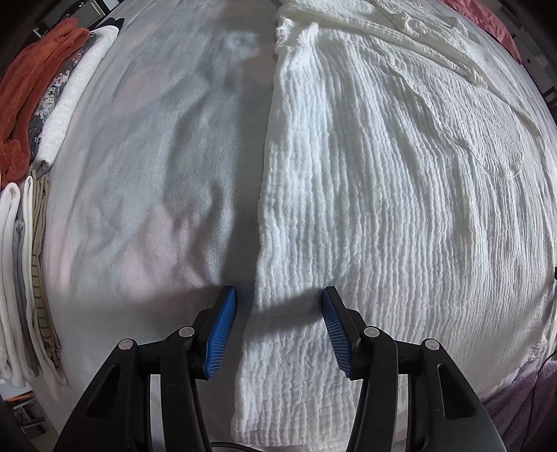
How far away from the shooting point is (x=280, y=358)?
0.116 metres

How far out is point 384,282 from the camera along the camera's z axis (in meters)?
0.118

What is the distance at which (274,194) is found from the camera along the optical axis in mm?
120

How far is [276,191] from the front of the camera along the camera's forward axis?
4.72 inches

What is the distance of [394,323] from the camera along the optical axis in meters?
0.116

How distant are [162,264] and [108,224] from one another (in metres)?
0.062

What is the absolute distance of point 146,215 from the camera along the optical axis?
4.97 inches

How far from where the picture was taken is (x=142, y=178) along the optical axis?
0.129m

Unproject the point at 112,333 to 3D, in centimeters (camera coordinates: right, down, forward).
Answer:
(-13.2, 7.8, 11.9)

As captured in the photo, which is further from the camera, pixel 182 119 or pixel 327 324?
pixel 182 119

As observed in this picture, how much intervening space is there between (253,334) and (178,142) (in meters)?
0.139

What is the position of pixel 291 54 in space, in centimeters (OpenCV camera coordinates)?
(1.0, -14.0, 12.0)

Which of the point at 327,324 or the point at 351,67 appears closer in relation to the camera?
the point at 327,324

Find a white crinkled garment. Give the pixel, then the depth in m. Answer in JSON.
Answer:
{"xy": [382, 194], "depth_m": 0.116}

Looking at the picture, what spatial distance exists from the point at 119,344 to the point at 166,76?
0.217 m

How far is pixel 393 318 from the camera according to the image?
0.116 metres

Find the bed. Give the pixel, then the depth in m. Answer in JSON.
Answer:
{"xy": [145, 194], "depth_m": 0.128}

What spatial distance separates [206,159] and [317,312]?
118 millimetres

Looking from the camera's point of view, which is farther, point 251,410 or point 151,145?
point 151,145
